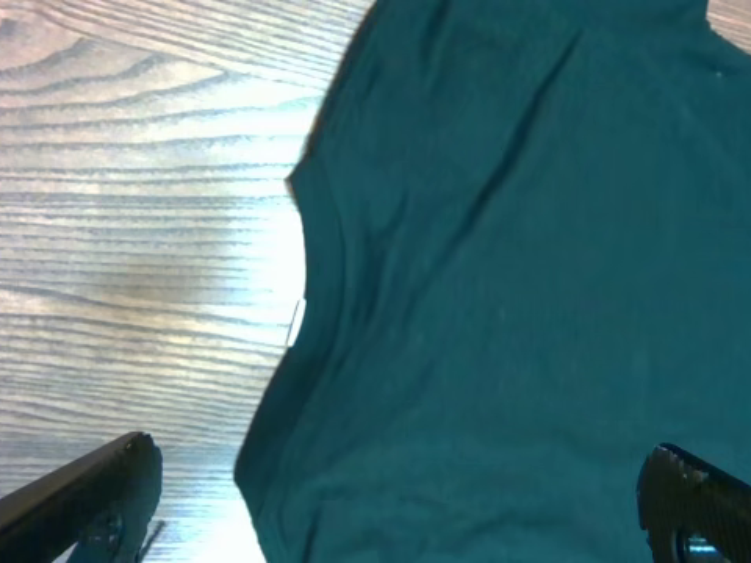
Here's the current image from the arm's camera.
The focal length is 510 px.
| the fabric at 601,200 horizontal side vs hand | Right |
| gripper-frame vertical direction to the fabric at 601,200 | Down |
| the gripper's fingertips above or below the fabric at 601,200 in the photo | Below |
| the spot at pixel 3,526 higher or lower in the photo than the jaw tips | Lower |
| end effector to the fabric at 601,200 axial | 24.7 centimeters |
